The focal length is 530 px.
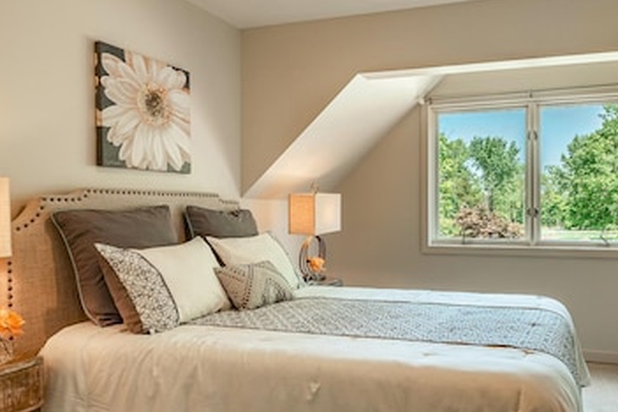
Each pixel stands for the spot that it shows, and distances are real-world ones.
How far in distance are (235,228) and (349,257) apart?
70.1 inches

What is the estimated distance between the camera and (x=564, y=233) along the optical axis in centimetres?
400

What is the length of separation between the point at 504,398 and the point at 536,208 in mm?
2988

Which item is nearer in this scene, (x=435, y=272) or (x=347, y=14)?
(x=347, y=14)

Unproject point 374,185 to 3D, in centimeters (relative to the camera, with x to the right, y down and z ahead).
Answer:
(61, -18, 475)

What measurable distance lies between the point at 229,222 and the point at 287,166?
881 mm

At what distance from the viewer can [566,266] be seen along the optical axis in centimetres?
393

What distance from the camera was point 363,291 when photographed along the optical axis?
10.2 feet

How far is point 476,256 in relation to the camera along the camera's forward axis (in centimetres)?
428

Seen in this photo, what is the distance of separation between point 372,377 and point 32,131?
1.89m

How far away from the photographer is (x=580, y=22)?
2.79 meters

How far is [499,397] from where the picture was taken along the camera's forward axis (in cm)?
147

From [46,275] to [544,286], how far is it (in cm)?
336

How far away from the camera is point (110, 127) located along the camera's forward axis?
292cm

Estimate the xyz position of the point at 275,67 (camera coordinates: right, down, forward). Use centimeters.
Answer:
(-20, -95, 379)

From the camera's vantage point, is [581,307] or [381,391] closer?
[381,391]

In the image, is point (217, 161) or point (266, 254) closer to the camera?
point (266, 254)

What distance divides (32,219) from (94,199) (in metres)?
0.33

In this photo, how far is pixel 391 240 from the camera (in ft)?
15.3

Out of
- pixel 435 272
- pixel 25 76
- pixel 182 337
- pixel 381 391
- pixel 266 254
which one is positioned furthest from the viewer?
pixel 435 272

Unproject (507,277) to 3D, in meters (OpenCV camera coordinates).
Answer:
(1.65, 0.59, 4.14)

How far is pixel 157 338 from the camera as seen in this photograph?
7.01 feet

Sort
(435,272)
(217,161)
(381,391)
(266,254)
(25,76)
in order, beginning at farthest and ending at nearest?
(435,272)
(217,161)
(266,254)
(25,76)
(381,391)
